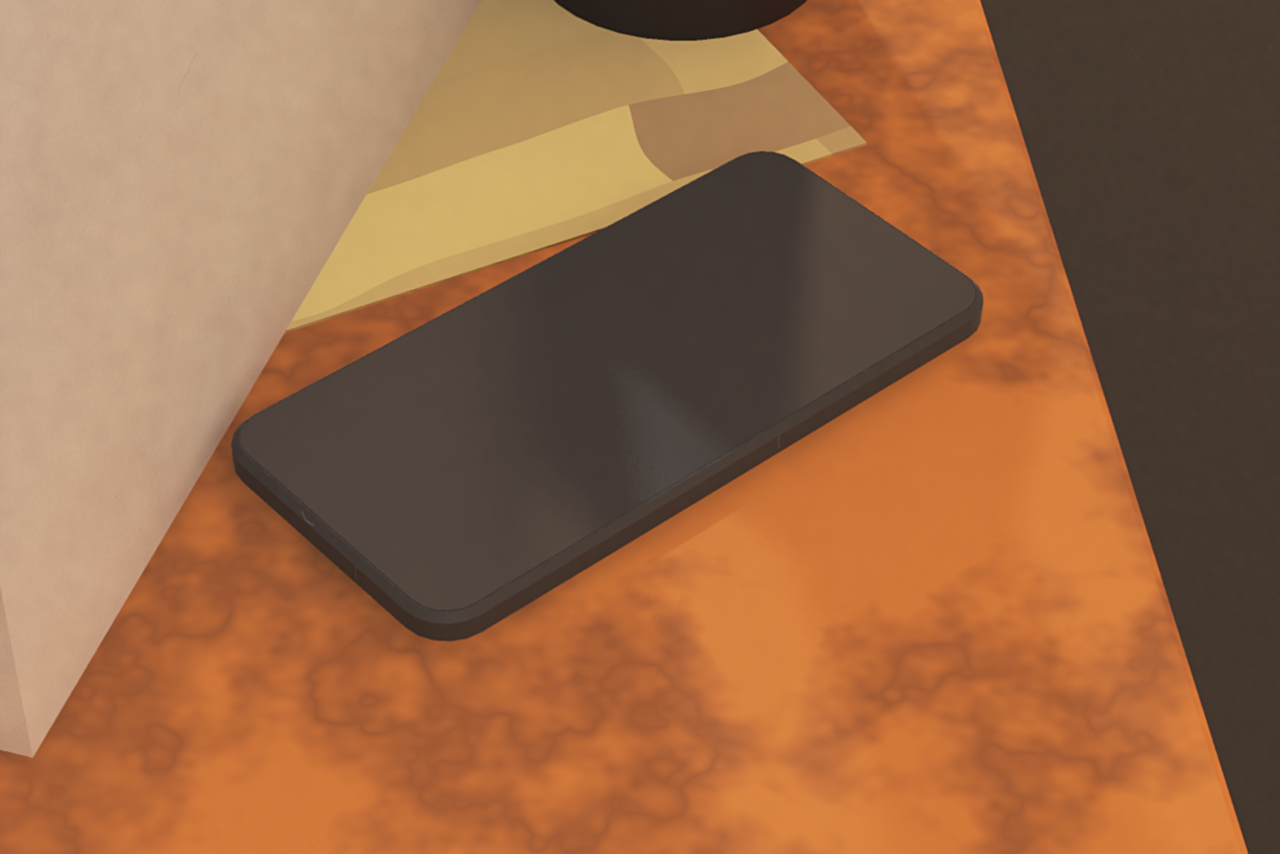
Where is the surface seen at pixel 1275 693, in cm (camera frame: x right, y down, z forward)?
(36.9, 15.5, 174.0)

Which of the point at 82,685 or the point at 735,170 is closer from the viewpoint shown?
the point at 82,685

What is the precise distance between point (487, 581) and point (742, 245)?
0.119m

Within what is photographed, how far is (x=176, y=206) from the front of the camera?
22.99 inches

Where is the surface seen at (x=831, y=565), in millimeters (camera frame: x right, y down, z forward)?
(39, 28, 610)

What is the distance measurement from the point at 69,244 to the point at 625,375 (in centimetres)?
14.4

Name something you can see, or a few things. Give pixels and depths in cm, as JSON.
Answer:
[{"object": "phone", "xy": [601, 392], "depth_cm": 63.5}]

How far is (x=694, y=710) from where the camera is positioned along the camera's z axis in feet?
1.905

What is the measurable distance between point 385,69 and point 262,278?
77mm

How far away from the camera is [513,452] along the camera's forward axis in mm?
621

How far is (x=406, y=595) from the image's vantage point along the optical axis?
1.938 ft

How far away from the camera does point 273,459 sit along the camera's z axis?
619mm

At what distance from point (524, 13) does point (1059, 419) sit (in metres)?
0.191

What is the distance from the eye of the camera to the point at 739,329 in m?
0.651

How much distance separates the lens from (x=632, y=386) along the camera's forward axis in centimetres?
63.7

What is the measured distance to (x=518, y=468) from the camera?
24.31 inches

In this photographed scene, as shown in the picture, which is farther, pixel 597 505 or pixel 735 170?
pixel 735 170
